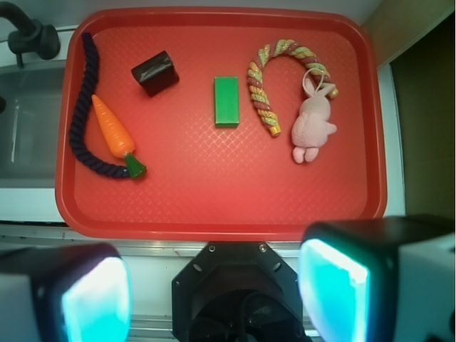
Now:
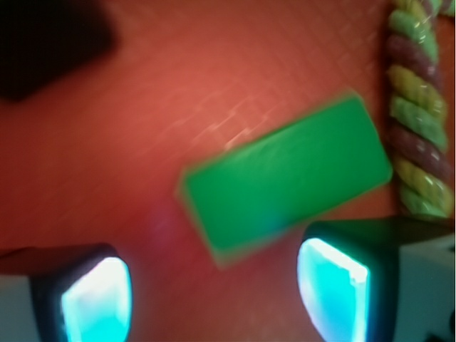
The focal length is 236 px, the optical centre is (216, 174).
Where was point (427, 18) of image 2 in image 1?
[258, 68]
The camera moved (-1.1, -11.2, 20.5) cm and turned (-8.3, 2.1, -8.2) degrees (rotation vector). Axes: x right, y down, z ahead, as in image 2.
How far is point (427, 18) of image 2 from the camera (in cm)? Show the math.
Same point in image 1: (258, 68)
Lens distortion: too large to triangulate
Depth by eye ≈ 7.2 cm
